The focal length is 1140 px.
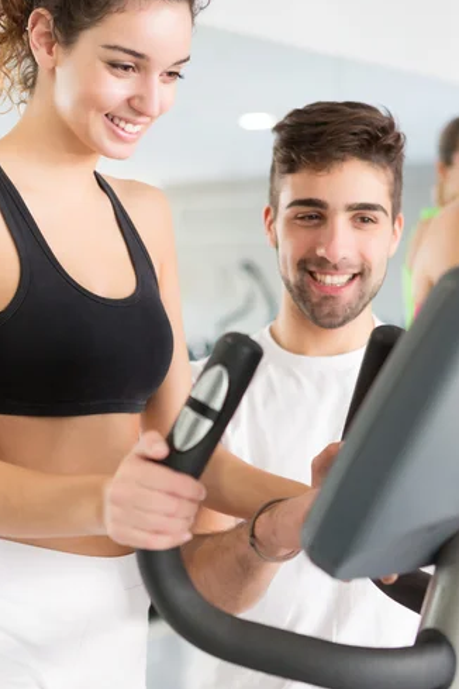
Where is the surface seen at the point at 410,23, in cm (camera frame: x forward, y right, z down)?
(426, 67, -120)

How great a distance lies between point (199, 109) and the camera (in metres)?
3.63

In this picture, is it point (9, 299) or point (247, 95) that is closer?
point (9, 299)

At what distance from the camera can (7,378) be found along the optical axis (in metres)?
1.25

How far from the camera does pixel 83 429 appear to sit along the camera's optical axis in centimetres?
131

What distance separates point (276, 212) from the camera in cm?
193

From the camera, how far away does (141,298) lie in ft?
4.43

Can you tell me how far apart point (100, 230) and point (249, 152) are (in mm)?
2462

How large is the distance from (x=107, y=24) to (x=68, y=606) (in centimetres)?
65

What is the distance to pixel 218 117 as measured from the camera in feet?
12.1

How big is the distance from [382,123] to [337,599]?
0.76 meters

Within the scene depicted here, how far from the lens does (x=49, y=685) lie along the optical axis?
1.28m

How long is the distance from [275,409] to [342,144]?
1.43ft

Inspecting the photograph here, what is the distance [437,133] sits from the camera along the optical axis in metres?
4.47

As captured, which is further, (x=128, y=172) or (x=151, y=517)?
(x=128, y=172)

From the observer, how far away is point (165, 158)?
136 inches

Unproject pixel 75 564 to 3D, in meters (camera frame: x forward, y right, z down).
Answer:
(1.31, -0.18, 0.25)

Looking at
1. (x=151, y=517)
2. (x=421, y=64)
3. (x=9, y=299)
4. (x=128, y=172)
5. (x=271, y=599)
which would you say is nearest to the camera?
(x=151, y=517)

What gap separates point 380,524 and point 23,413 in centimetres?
72

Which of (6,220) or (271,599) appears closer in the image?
(6,220)

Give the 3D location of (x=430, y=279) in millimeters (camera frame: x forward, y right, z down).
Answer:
(1870, 328, -106)

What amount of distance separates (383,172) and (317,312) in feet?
0.83

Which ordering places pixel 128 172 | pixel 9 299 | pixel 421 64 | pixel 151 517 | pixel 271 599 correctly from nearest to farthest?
pixel 151 517 < pixel 9 299 < pixel 271 599 < pixel 128 172 < pixel 421 64
